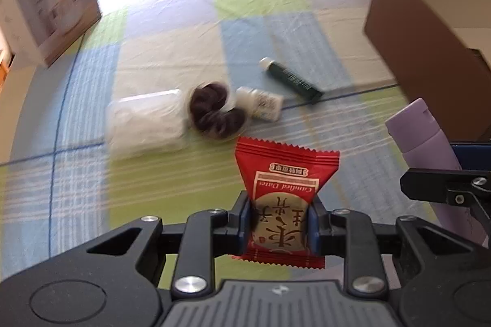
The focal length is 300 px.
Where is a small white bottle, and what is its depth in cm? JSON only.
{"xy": [262, 105], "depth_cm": 29.7}
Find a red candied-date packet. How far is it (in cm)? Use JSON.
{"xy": [282, 176], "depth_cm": 13.3}
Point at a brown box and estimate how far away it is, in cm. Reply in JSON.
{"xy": [420, 9], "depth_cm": 28.1}
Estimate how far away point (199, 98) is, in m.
0.272
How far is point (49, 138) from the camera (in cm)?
27.1
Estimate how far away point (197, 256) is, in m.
0.073
